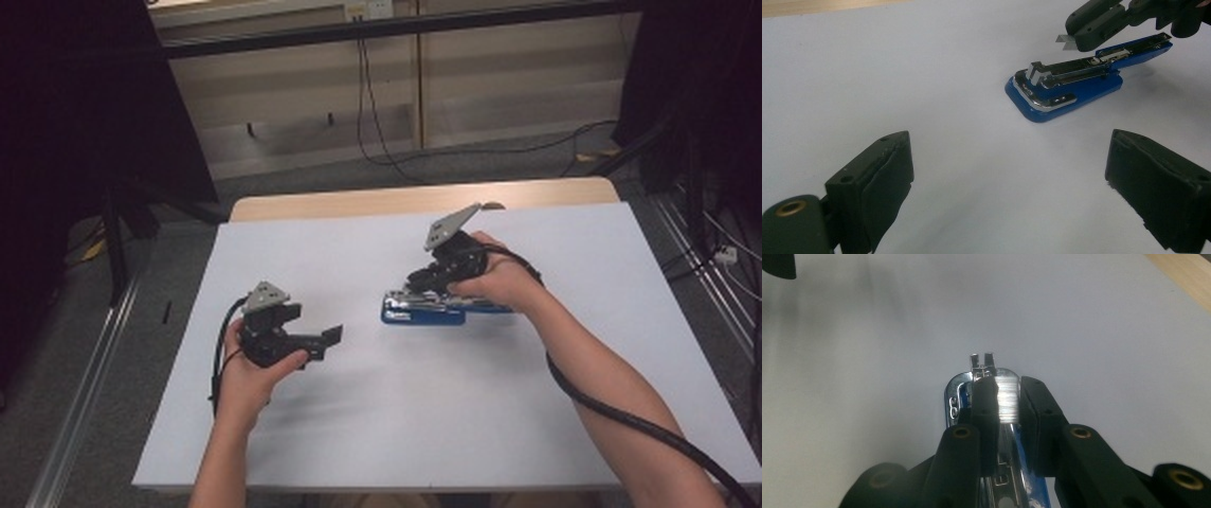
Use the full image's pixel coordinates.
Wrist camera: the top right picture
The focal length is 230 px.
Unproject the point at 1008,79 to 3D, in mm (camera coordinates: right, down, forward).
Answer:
(23, -50, 244)

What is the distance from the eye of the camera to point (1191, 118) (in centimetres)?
25.1

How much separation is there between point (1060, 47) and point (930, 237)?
271 millimetres

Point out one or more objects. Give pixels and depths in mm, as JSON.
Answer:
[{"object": "blue-and-chrome stapler", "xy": [1064, 88], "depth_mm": 223}]

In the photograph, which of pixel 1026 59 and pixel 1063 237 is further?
pixel 1026 59

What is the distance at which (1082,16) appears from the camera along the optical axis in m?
0.197

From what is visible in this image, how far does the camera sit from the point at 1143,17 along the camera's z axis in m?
0.186

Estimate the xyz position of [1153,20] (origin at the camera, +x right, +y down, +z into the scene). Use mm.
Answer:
(291, -187, 399)

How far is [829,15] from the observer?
265 mm

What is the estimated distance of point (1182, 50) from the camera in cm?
34.8

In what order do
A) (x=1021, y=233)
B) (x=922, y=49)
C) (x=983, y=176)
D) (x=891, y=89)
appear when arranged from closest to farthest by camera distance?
1. (x=1021, y=233)
2. (x=983, y=176)
3. (x=891, y=89)
4. (x=922, y=49)

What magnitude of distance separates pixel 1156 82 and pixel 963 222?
0.954 ft

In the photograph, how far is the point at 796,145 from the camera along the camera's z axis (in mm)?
163

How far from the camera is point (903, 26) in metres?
0.275

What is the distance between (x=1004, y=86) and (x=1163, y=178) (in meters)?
0.182

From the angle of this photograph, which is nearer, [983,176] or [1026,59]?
[983,176]

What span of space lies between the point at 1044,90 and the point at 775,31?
27.8cm

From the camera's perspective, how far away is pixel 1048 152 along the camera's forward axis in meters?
0.193
